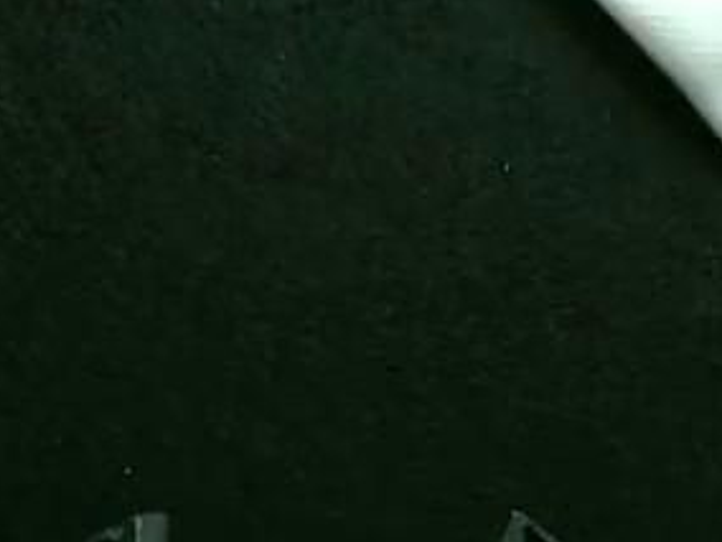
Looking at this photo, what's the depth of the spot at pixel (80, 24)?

0.21 m

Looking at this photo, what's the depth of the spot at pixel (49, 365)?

0.21 m

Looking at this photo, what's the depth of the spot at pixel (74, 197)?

0.21 m

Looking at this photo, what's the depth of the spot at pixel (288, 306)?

0.21 m

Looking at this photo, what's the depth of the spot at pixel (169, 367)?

0.21 m

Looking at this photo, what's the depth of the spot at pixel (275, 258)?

0.21 m

